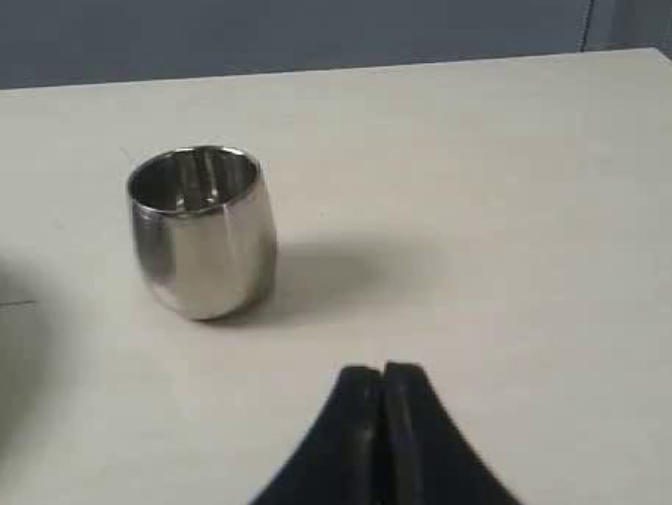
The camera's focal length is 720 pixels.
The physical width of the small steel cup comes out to 6.8 cm.
